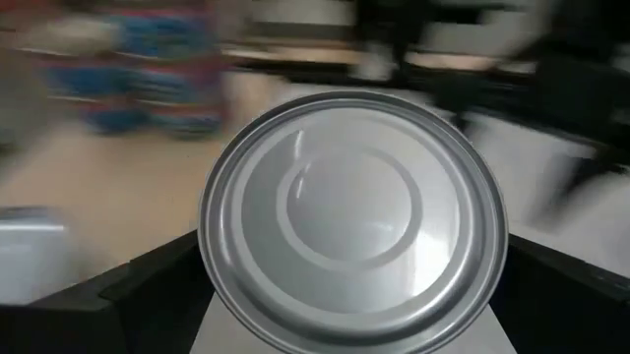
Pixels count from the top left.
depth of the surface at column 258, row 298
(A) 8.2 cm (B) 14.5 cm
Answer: A
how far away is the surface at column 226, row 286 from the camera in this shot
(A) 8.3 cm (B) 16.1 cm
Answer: A
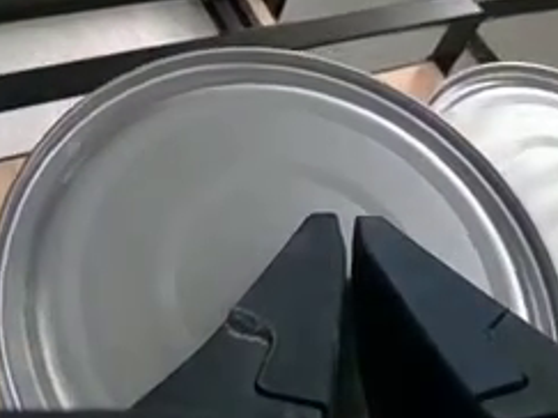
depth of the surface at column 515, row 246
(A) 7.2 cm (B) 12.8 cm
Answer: B
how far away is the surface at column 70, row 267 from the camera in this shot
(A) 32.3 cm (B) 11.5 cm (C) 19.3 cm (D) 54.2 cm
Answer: B
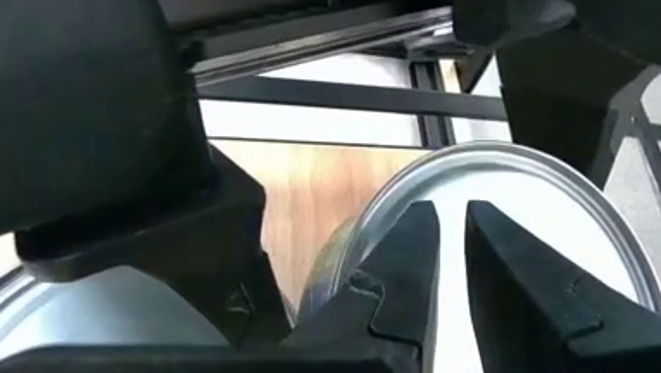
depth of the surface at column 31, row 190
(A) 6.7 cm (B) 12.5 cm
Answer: A
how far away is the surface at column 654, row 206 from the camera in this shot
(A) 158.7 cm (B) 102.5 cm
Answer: A
